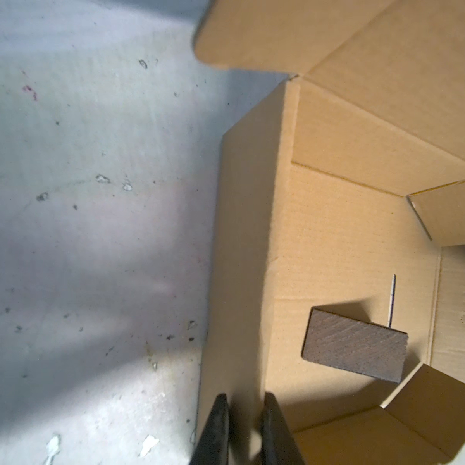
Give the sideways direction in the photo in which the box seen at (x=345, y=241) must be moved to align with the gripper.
Left
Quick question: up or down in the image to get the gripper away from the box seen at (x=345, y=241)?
Down
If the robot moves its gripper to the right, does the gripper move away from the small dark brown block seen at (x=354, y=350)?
No
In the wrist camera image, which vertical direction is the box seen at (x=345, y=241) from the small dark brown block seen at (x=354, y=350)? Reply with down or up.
Up
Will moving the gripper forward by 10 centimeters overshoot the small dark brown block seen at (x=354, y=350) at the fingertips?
Yes
